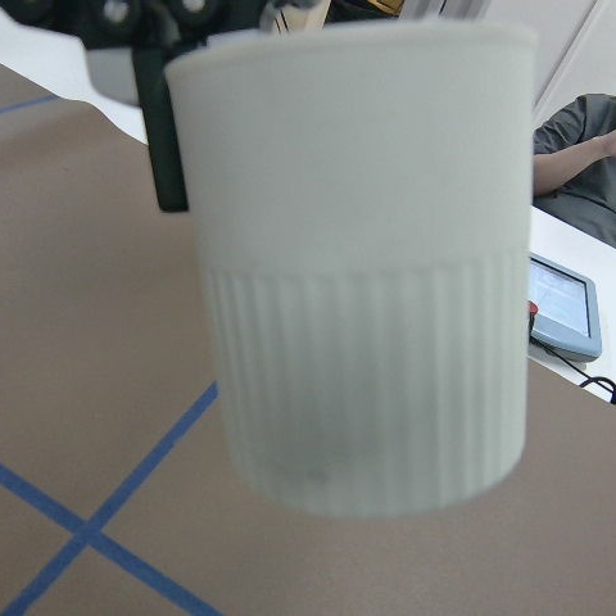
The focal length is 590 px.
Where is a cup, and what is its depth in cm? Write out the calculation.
Position in the image: (357, 154)
Opposite edges: (350, 25), (361, 516)
Apparent span = √((361 - 350)² + (516 - 25)²) = 491 px
Real span ≈ 11.6 cm
Distance = focal length · real span / apparent span = 590 · 11.6 / 491 = 13.9 cm
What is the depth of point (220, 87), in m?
0.130
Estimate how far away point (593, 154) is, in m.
1.414
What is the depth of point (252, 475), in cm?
16.4
